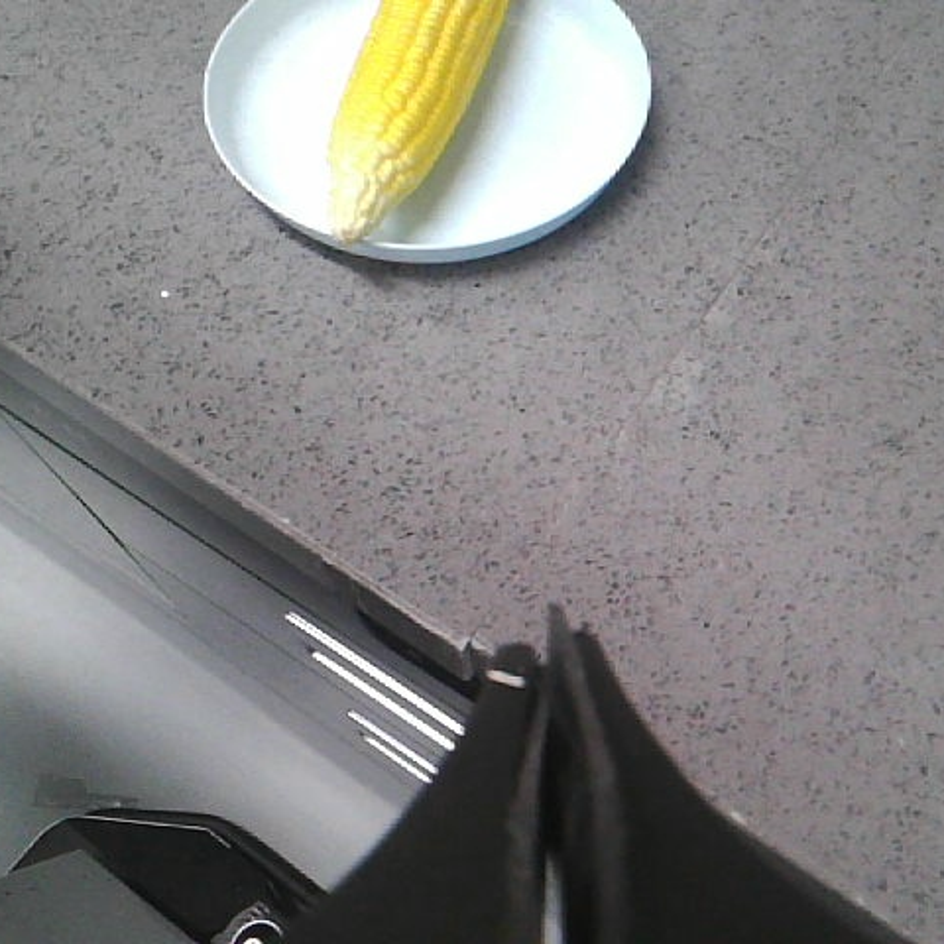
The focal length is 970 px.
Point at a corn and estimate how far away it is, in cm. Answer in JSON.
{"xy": [425, 54], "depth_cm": 36.9}
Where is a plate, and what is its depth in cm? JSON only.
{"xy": [551, 126], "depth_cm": 41.6}
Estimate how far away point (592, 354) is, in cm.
36.4
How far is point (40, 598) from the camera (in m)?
1.247
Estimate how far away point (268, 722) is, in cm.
117.6
